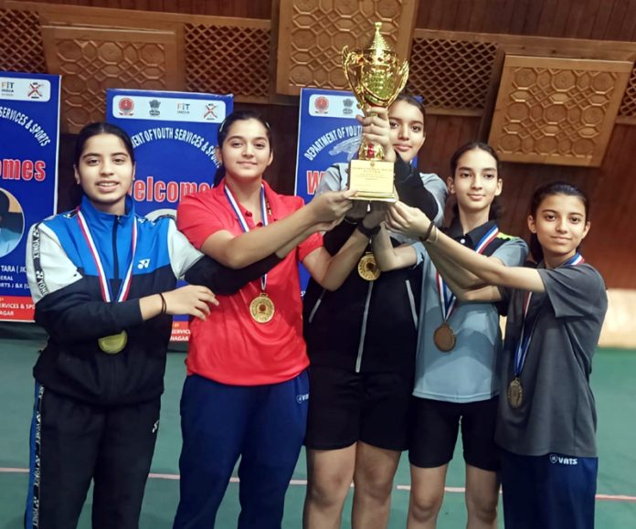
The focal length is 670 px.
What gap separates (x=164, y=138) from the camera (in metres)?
4.87

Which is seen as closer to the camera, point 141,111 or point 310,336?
point 310,336

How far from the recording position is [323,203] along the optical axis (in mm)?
1869

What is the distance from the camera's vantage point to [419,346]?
2.23m

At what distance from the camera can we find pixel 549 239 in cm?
211

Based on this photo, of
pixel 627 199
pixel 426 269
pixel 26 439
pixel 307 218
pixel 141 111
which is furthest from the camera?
pixel 627 199

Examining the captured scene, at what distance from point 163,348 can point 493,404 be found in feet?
3.54

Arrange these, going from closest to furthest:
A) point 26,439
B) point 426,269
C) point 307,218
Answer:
1. point 307,218
2. point 426,269
3. point 26,439

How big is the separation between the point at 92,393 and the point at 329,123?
3451mm

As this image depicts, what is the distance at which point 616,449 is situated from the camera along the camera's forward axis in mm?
3859

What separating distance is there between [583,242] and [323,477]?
447 cm

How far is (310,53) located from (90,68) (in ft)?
5.35

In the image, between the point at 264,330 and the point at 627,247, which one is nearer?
the point at 264,330

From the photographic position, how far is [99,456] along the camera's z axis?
1997 millimetres

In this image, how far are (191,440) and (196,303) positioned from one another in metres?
0.45

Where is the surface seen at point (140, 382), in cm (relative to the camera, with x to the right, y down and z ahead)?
(-51, 34, 194)

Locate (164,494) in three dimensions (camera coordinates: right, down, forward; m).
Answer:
(-0.71, 1.06, 3.08)

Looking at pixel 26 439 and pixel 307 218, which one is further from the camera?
pixel 26 439

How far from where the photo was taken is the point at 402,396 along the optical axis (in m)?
2.21

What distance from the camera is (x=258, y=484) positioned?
6.97ft

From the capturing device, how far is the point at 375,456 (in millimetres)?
2260

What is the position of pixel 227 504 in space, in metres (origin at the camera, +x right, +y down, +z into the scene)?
(-0.41, 1.09, 3.04)

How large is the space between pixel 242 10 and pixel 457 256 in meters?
3.53
